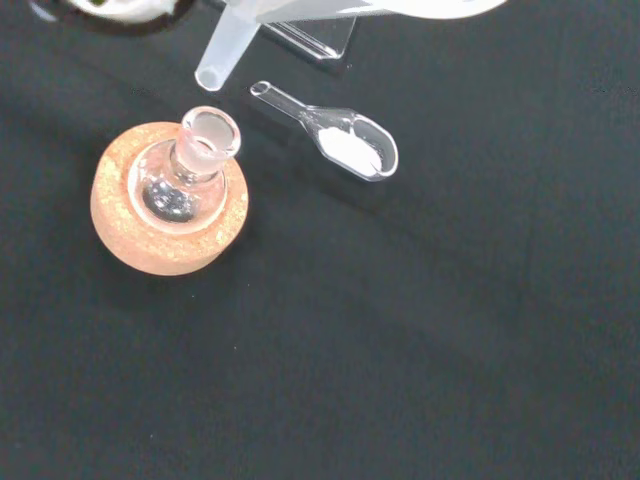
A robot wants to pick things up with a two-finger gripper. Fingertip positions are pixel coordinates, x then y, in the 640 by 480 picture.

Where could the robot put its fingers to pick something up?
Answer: [[146, 118], [252, 180]]

